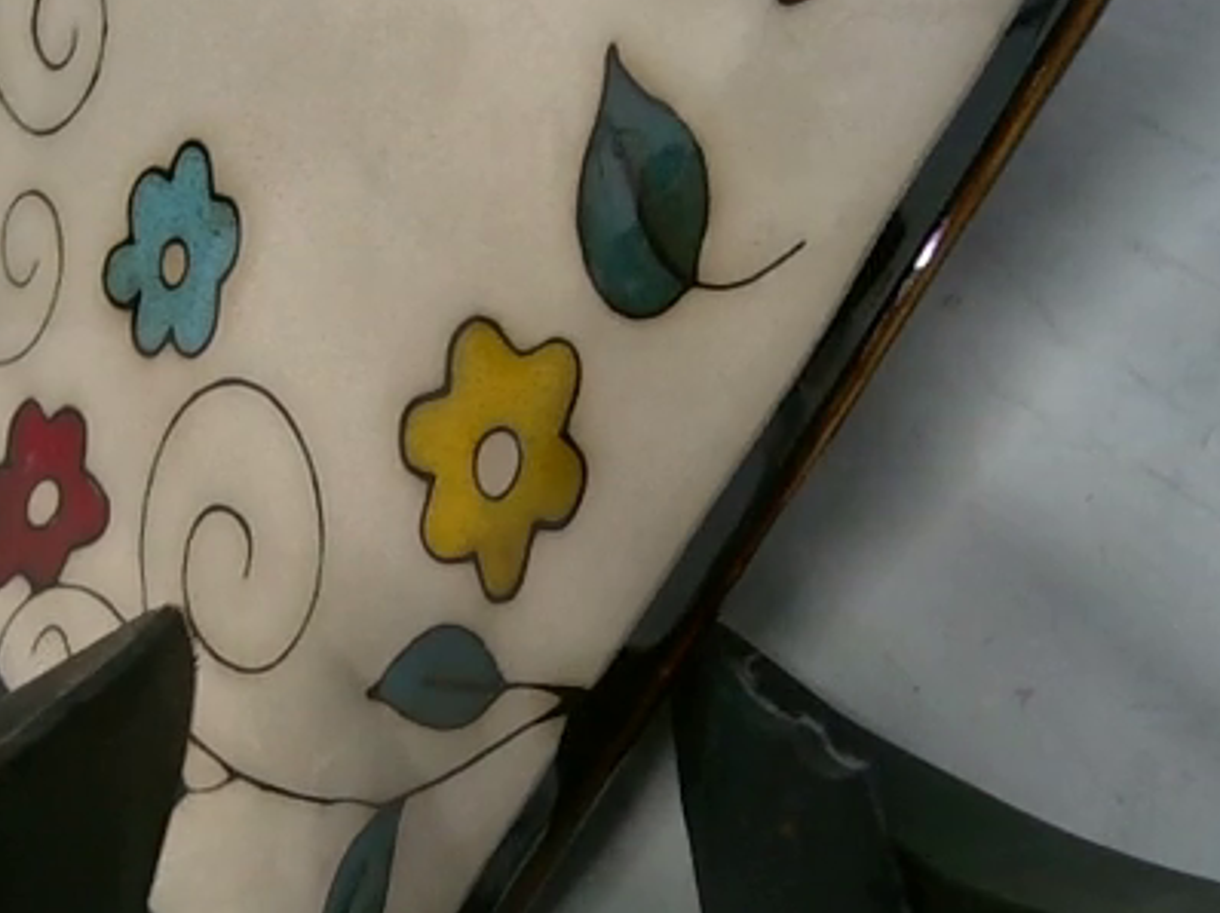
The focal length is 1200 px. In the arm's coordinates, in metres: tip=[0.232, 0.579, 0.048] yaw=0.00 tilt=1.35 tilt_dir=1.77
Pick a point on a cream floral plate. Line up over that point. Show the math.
Cream floral plate: pixel (418, 160)
Spot straight below the gripper: (469, 652)
Offset right in the picture: about 0.006 m, ignoring height (the point only appears left of the landing spot because of the viewpoint)
Offset up in the picture: about 0.062 m
Picture right, in the arm's axes = (cos(yaw), sin(yaw)) = (cos(0.00), sin(0.00)) = (1.000, 0.000)
Picture up, in the arm's axes = (-sin(yaw), cos(yaw)) = (0.000, 1.000)
Move = offset right * picture right + offset up * picture up = 0.006 * (1.000, 0.000) + 0.062 * (0.000, 1.000) = (0.006, 0.062) m
Target = tip + move = (0.232, 0.579) + (0.006, 0.062) = (0.238, 0.641) m
Length of the move = sqrt(0.006^2 + 0.062^2) = 0.062 m
Lined up to begin with (within 0.02 m)? 0.062 >= 0.02, so no
